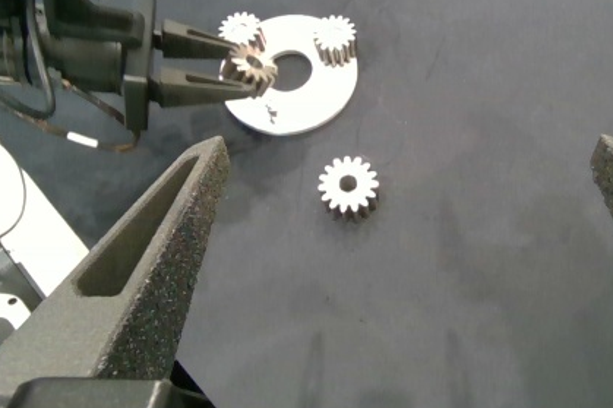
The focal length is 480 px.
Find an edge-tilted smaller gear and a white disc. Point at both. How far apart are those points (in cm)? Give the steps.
Edge-tilted smaller gear: pixel (245, 21), depth ≈ 45.4 cm
White disc: pixel (287, 113), depth ≈ 45.3 cm
Difference across the image ≈ 9.8 cm
Depth difference = 45.4 - 45.3 = 0.1 cm
Straight-line distance = sqrt(difference across the image^2 + depth difference^2) = sqrt(9.8^2 + 0.1^2) = 9.8 cm
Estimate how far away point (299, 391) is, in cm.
36.9
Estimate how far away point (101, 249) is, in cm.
8.3
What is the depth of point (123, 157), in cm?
45.5
